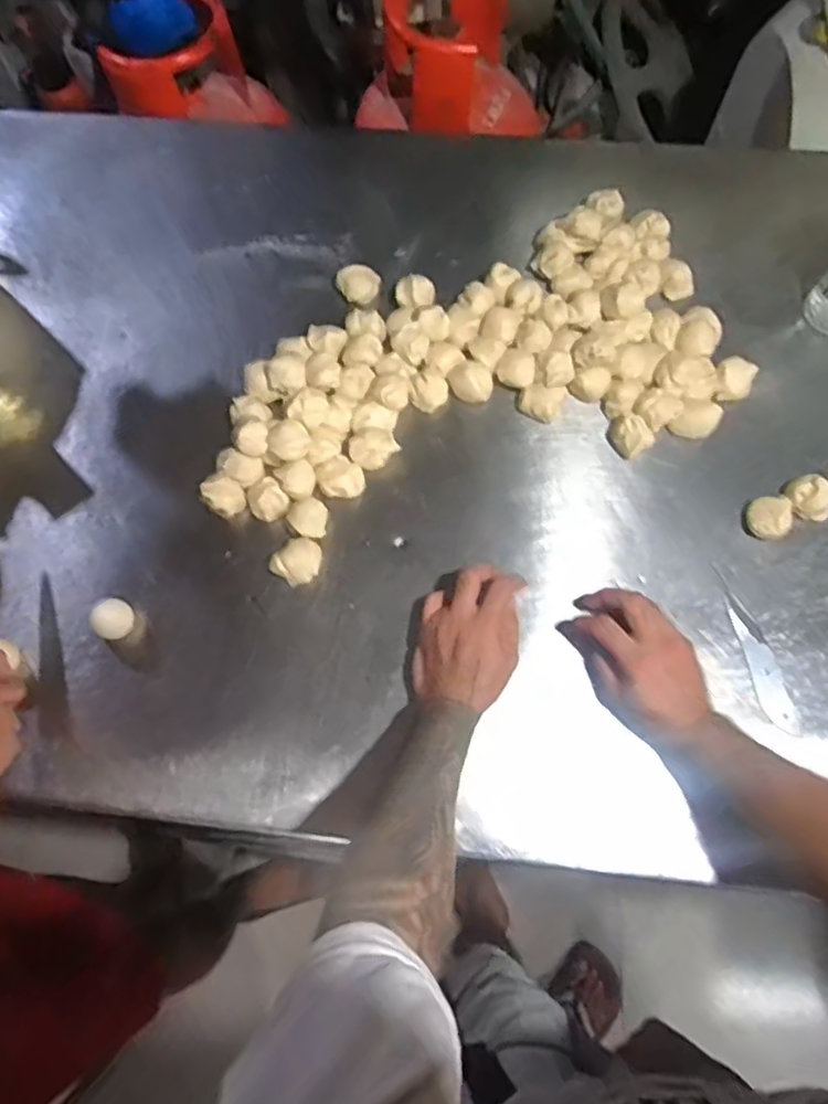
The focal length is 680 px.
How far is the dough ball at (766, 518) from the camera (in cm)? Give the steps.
Opposite edges: (744, 519), (794, 519)
True size ≈ 5.2 cm
Size in the image = 794 - 744 = 50 px
Distance from the camera = focal length · true size / size in the image = 680 · 5.2 / 50 = 70.7 cm
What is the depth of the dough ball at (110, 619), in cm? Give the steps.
Opposite edges: (88, 619), (137, 619)
True size ≈ 4.9 cm
Size in the image = 137 - 88 = 49 px
Distance from the camera = focal length · true size / size in the image = 680 · 4.9 / 49 = 68.0 cm
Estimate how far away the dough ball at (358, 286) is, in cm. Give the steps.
Opposite edges: (335, 284), (381, 284)
True size ≈ 5.4 cm
Size in the image = 381 - 335 = 46 px
Distance from the camera = focal length · true size / size in the image = 680 · 5.4 / 46 = 79.8 cm
